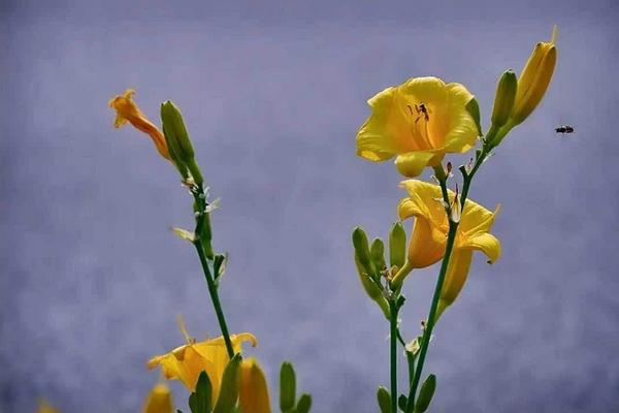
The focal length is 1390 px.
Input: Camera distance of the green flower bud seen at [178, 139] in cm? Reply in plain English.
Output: I'd say 85.8 centimetres.
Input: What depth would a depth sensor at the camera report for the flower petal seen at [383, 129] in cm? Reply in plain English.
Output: 83.2 centimetres from the camera.
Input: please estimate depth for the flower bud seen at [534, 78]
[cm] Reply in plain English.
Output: 83.3 centimetres from the camera.
